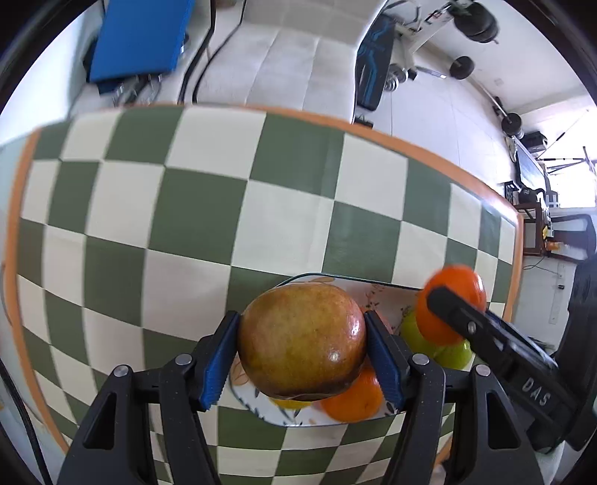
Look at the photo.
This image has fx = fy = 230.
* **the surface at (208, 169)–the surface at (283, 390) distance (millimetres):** 178
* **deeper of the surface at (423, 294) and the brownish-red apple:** surface at (423, 294)
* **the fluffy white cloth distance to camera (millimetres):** No fluffy white cloth in this image
